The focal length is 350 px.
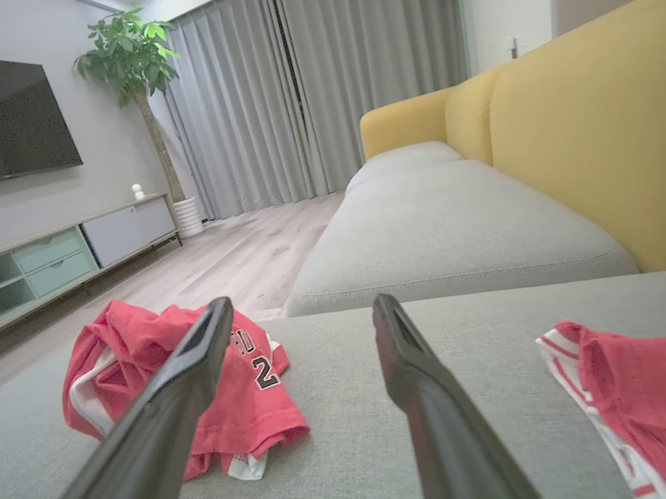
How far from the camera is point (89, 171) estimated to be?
263.4 centimetres

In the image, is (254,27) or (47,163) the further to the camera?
(254,27)

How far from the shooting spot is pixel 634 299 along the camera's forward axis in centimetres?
34.3

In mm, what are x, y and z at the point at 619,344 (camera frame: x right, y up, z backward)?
(163, -54, -205)

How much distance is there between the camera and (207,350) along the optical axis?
83 mm

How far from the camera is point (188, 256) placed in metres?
2.634

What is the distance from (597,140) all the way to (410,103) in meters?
2.161

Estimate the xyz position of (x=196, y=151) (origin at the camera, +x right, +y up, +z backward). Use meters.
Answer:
(-1.537, 1.100, -3.868)

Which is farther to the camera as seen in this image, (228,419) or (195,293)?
(195,293)

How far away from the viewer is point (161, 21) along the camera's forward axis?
3.201 metres

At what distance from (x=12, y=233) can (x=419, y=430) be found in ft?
9.136

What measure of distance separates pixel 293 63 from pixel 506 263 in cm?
350.7

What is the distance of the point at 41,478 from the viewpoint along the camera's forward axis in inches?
9.94

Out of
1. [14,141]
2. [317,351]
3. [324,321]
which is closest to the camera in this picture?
[317,351]

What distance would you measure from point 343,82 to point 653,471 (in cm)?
371.3

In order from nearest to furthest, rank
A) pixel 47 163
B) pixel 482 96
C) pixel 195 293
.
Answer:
pixel 482 96 → pixel 195 293 → pixel 47 163

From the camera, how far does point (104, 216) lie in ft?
7.445

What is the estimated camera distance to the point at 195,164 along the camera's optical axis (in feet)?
12.868

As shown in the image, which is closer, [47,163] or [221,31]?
[47,163]

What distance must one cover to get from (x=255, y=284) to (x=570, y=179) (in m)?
1.316

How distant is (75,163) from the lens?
2.420 meters

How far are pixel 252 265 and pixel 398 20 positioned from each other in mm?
2651

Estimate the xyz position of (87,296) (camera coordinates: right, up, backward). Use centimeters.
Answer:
(-171.0, -32.1, -222.8)
